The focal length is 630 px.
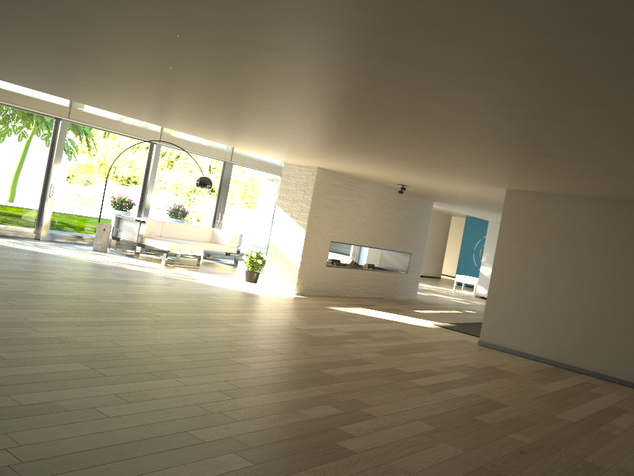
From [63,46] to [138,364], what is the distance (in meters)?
2.13

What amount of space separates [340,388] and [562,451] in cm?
148

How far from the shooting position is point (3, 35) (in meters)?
4.11

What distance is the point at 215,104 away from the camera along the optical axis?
5337mm

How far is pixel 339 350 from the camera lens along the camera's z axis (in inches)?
229

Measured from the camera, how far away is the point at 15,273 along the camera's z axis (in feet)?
22.6

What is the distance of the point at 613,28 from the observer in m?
2.12

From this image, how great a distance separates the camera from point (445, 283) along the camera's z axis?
19331 mm

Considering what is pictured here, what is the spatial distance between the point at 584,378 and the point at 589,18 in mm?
5501

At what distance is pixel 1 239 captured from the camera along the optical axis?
978 cm

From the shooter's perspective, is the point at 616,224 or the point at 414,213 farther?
the point at 414,213

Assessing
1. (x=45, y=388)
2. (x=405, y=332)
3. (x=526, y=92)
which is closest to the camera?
(x=526, y=92)

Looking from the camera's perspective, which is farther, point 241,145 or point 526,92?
point 241,145

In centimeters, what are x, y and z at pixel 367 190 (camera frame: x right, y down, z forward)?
(85, -80, 1054)

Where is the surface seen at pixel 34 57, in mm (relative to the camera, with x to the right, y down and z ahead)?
(-2106, -1342, 4693)

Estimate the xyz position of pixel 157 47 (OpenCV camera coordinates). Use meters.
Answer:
(-0.92, -1.10, 3.63)

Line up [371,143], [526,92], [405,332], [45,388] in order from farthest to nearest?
[405,332] > [371,143] > [45,388] > [526,92]

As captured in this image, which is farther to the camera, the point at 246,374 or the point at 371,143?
the point at 371,143

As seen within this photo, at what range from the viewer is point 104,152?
11.3 meters

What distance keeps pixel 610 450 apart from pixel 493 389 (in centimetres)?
130

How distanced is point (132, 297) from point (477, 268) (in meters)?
14.6

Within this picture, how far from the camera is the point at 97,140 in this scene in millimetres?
11178

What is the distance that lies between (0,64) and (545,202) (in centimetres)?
586
